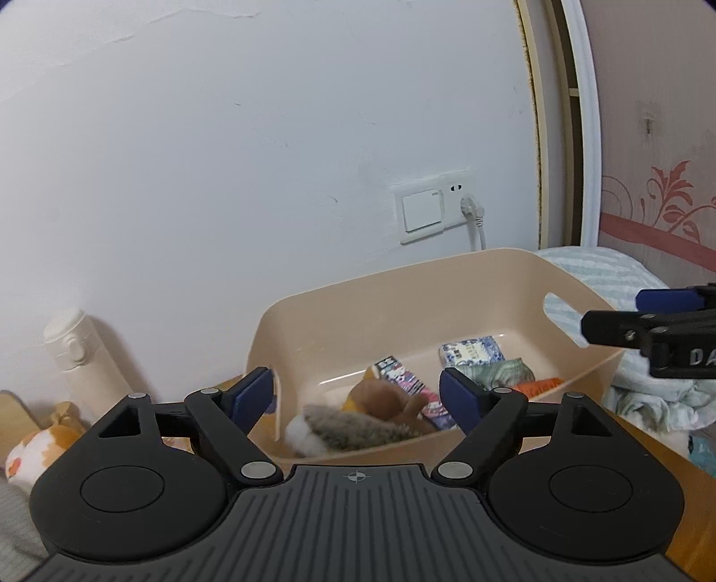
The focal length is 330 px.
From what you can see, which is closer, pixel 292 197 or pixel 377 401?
pixel 377 401

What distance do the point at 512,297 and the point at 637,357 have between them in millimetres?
188

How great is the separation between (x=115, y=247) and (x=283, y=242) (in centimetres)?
20.3

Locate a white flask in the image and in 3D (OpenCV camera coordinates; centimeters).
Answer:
(85, 358), at (-27.5, 6.3, 25.0)

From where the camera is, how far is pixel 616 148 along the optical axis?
1.442 ft

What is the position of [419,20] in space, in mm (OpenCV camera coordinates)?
(90, -401, 358)

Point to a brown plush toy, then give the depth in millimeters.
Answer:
(381, 403), 258 millimeters

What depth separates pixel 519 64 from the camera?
1.562 feet

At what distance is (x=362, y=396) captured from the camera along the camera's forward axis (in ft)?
0.870

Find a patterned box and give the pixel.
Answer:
[405, 384]

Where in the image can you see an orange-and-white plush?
(35,447)

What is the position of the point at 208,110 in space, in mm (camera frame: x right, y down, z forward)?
(-160, -199, 294)

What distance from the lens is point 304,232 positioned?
0.406 meters

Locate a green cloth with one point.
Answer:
(497, 374)

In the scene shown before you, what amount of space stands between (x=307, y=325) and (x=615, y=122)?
2.092 feet

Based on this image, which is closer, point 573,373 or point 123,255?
point 573,373

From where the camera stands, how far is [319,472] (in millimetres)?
61

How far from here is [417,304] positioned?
360 millimetres

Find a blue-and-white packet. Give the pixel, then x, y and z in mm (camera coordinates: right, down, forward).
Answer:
(470,353), at (121, 62, 342)

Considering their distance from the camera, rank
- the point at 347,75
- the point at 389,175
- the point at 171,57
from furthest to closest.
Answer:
the point at 389,175 → the point at 347,75 → the point at 171,57

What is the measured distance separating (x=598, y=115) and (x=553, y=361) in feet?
1.609

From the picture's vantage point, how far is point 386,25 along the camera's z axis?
343 mm

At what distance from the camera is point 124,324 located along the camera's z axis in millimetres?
324
